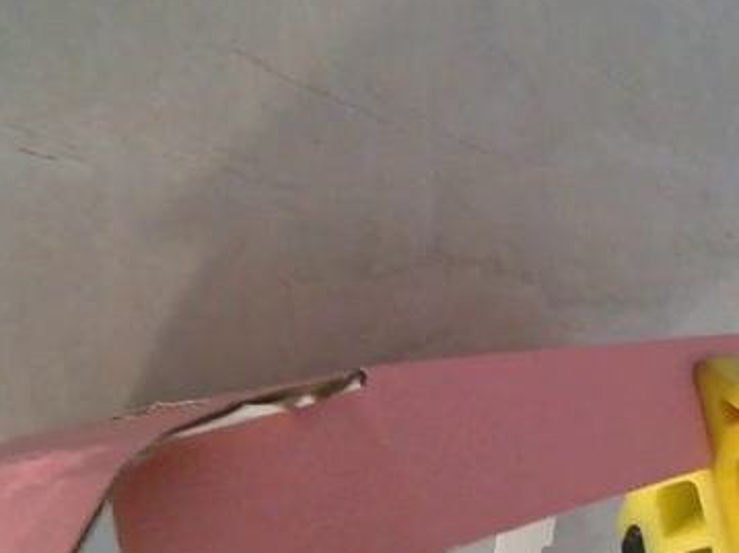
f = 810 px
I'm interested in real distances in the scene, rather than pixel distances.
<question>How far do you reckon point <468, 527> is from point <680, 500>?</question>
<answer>It comes to 7 centimeters.</answer>
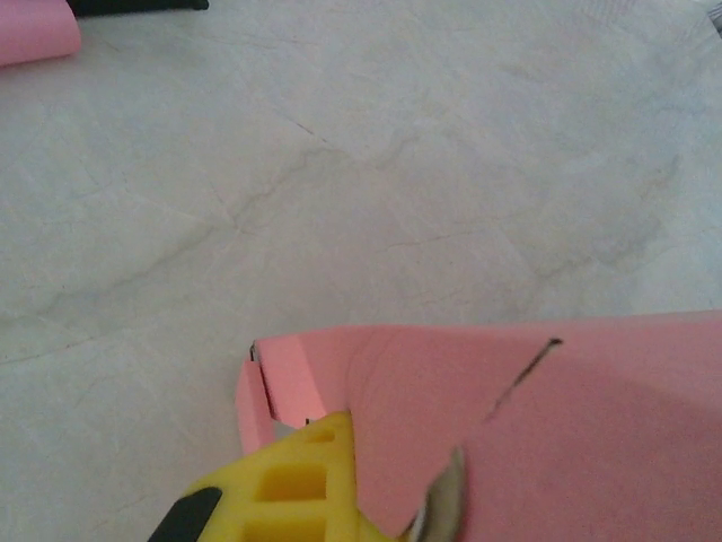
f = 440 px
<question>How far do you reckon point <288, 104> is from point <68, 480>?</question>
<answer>It comes to 18 centimeters.</answer>
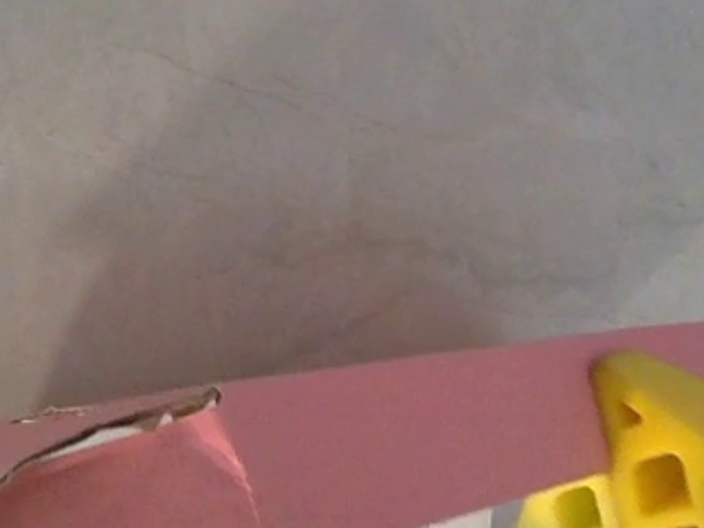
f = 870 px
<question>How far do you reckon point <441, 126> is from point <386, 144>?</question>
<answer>It comes to 3 centimeters.</answer>
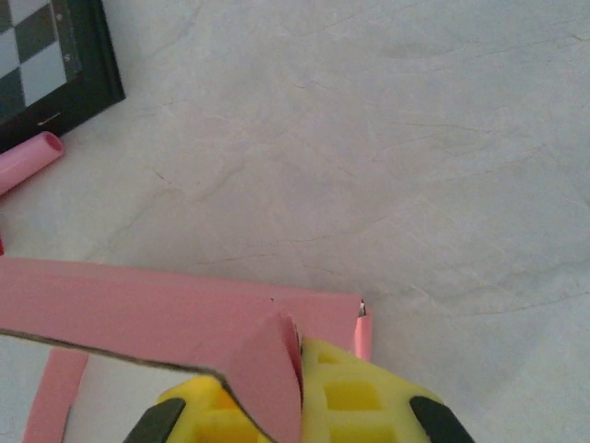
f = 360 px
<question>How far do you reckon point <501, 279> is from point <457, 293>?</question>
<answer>It comes to 2 centimeters.</answer>
